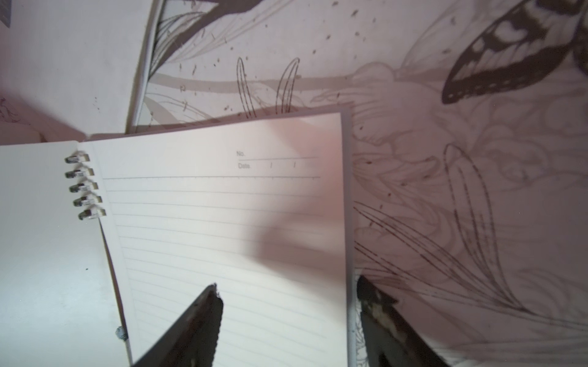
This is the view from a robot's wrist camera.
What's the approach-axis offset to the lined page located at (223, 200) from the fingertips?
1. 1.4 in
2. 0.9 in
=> 1
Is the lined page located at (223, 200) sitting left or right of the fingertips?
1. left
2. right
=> 1
